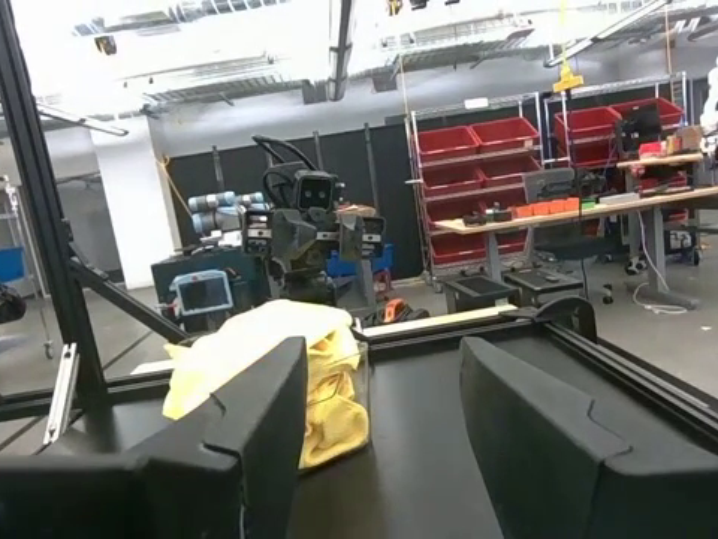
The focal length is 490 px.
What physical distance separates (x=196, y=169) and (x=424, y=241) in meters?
2.195

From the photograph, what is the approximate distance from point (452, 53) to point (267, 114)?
6.460 feet

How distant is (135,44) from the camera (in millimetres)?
4172

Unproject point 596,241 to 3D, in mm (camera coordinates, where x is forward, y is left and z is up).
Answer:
(3747, -1807, 210)

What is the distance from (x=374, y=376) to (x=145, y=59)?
4670 millimetres

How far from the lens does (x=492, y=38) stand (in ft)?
15.482

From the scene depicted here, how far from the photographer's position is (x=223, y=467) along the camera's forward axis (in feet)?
0.172

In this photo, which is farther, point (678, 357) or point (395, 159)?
point (395, 159)

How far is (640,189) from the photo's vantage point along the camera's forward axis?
3855mm

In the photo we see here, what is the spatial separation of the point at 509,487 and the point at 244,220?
527 mm

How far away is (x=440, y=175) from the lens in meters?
4.373

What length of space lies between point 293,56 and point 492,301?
350.7cm

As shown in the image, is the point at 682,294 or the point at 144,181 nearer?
the point at 682,294

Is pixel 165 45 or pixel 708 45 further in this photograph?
pixel 708 45

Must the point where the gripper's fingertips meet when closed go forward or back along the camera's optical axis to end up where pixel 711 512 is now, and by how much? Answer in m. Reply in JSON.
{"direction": "back", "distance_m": 0.065}

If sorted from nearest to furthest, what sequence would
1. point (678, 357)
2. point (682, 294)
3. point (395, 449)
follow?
point (395, 449)
point (678, 357)
point (682, 294)

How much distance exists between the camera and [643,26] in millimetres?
4875

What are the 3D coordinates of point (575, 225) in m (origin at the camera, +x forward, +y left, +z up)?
(3.772, -1.658, 0.339)

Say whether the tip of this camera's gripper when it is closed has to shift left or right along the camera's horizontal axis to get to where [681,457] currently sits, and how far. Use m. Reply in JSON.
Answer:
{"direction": "right", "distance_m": 0.033}

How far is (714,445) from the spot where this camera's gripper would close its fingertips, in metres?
0.470

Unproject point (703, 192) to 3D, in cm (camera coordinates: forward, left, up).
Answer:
(346.9, -242.6, 54.2)

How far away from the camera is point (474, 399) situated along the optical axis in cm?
9.6

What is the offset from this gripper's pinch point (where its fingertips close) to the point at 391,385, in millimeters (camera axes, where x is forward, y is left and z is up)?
(575, -38, -145)

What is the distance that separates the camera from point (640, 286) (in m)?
3.961

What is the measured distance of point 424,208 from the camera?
4153 mm

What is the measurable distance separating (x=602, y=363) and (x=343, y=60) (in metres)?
4.577

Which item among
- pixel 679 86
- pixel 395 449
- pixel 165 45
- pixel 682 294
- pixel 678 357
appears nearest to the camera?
pixel 395 449
